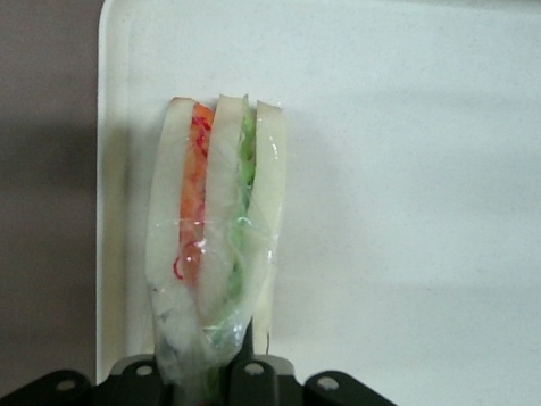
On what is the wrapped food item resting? A white tray
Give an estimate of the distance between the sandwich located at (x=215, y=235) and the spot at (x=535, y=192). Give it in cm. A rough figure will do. Approximately 18 centimeters.
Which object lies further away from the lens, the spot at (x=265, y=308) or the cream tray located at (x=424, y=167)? The cream tray located at (x=424, y=167).
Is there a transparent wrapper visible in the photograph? Yes, there is.
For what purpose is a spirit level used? A spirit level is used to check whether a surface is perfectly horizontal or vertical.
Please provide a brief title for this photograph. Wrapped Sandwich Near a Black Gripper
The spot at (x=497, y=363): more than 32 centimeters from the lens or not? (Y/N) N.
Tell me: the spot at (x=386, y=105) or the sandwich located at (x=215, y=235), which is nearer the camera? The sandwich located at (x=215, y=235).
